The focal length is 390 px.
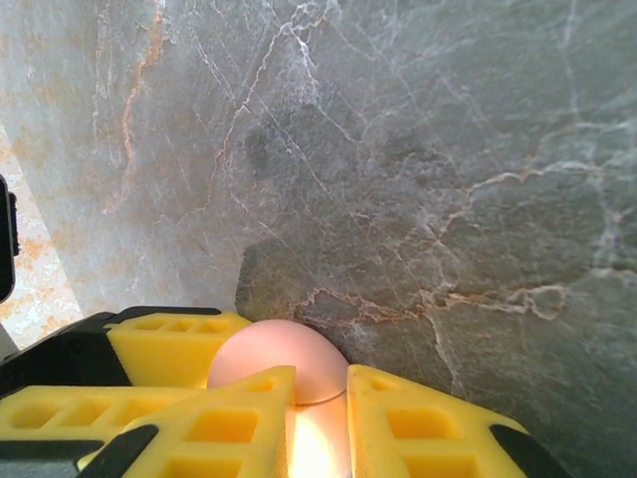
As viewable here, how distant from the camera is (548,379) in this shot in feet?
0.213

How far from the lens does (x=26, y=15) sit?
22.7cm

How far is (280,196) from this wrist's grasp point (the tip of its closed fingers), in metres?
0.048

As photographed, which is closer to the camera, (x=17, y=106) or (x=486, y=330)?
(x=486, y=330)

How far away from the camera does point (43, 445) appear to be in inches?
3.15

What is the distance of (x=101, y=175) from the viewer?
0.229 metres

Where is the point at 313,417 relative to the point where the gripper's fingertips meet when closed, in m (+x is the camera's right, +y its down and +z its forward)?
(-0.003, 0.009, 0.000)

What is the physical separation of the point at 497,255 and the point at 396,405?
0.032 m

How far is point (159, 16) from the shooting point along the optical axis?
11.7 cm

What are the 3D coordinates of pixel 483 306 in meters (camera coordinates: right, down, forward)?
(0.029, 0.013, 0.070)

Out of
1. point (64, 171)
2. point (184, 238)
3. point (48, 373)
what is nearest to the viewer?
point (48, 373)

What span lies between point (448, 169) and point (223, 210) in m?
0.084

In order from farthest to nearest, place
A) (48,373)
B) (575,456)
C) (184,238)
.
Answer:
1. (184,238)
2. (48,373)
3. (575,456)

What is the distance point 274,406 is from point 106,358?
0.092m

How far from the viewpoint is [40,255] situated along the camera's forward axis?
59.6 centimetres

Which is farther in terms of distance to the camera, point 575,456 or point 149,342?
point 149,342

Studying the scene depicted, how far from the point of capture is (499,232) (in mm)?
63

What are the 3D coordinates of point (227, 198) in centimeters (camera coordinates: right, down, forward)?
(-3.0, -1.2, 12.5)

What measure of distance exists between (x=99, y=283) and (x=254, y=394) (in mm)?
350

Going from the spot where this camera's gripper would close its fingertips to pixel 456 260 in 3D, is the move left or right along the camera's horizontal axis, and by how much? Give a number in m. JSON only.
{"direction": "right", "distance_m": 0.024}

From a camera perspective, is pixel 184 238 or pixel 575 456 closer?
pixel 575 456

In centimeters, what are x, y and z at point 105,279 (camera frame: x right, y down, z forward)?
(-18.8, 3.8, 33.3)

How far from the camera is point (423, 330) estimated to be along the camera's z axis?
82mm

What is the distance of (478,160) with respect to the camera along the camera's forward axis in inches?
2.41

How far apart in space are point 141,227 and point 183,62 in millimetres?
113

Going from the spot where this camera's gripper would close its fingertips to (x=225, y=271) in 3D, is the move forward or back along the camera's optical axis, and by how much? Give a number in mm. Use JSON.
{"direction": "forward", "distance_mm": 52}

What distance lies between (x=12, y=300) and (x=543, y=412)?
0.722m
